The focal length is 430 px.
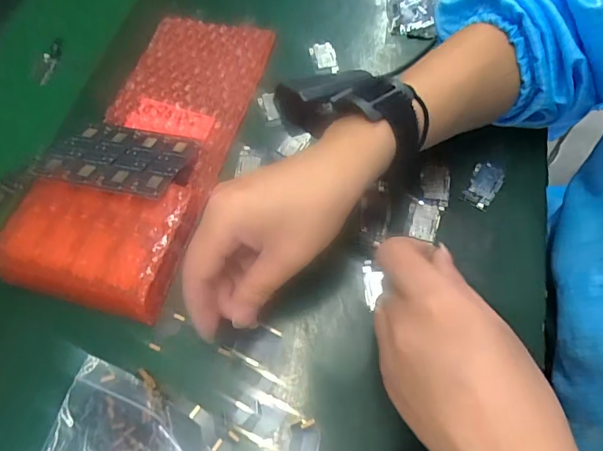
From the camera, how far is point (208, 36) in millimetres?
390

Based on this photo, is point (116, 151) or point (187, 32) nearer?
point (116, 151)

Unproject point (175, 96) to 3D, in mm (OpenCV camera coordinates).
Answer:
(-108, -110, 368)

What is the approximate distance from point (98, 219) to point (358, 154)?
0.179 meters

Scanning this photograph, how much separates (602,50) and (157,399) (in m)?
0.349

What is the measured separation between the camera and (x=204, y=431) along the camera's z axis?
0.847 feet

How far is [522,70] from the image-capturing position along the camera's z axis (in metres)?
0.281

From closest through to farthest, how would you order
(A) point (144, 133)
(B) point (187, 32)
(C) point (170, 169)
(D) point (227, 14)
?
1. (C) point (170, 169)
2. (A) point (144, 133)
3. (B) point (187, 32)
4. (D) point (227, 14)

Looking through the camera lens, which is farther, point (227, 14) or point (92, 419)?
point (227, 14)

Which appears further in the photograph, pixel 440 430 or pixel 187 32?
pixel 187 32

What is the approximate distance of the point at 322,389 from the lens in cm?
26.8

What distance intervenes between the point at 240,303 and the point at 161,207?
0.094 metres

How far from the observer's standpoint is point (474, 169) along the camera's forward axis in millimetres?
330

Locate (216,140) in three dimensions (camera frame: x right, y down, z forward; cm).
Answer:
(-6.9, -6.9, 34.8)

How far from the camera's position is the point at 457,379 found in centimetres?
18.4

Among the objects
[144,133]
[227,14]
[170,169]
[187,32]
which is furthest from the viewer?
[227,14]

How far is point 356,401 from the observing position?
266 mm

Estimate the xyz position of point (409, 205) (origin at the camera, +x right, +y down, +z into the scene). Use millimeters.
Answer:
(80, -15, 319)

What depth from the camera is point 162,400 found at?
26.0 centimetres

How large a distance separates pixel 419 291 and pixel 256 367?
0.127 meters

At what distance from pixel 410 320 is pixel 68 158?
26.3 centimetres

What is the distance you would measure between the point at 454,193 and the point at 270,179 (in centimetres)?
15.7

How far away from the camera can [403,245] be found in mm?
220
